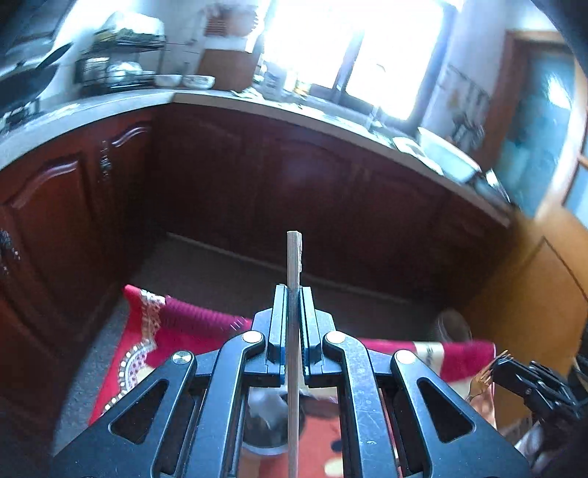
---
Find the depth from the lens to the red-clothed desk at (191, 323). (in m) about 0.303 m
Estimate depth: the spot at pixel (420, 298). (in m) about 1.174 m
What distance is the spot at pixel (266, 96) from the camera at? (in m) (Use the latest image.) about 1.005 m
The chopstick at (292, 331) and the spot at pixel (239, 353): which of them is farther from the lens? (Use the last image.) the chopstick at (292, 331)
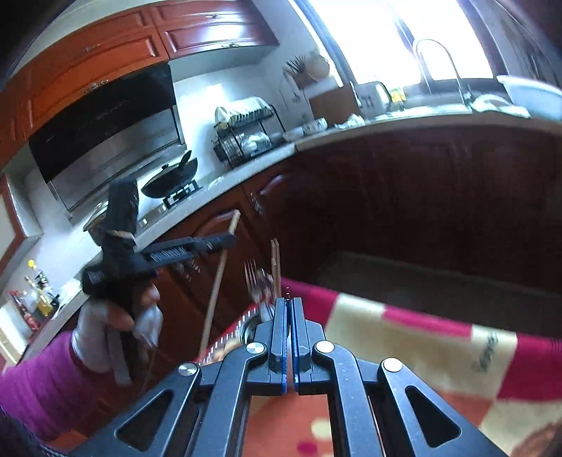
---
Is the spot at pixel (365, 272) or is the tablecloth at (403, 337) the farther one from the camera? the spot at pixel (365, 272)
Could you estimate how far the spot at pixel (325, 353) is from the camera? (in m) about 0.074 m
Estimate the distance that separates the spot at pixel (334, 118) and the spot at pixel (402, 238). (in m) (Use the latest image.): about 0.957 m
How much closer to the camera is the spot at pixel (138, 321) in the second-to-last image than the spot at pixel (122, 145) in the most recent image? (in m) 0.554 m
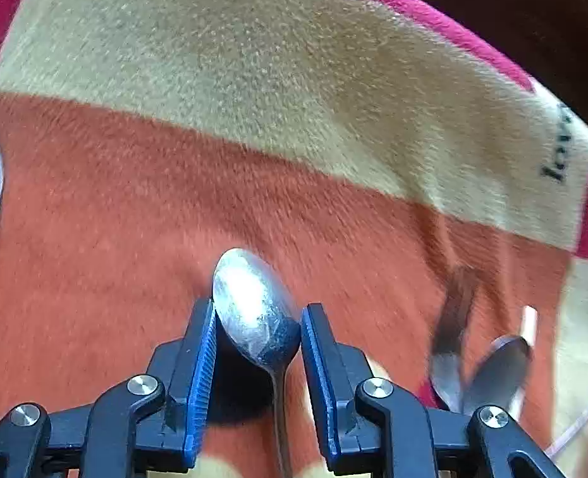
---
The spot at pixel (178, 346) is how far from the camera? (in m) about 0.099 m
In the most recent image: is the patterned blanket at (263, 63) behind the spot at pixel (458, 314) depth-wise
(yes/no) no
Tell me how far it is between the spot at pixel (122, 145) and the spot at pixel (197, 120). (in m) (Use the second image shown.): about 0.550 m
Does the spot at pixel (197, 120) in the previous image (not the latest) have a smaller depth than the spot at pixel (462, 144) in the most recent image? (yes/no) no
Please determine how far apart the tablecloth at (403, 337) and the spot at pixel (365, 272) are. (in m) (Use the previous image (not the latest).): about 0.942 m
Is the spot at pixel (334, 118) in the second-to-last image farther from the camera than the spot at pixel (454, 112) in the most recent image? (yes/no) yes
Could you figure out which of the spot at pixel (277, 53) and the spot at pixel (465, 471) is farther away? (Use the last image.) the spot at pixel (277, 53)
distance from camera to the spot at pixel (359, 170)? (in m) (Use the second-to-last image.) about 0.912 m
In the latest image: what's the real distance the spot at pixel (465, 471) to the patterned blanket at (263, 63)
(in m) about 0.149 m
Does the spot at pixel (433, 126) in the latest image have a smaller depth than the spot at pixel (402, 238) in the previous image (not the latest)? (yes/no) yes
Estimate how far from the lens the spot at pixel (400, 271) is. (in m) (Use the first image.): about 1.084 m
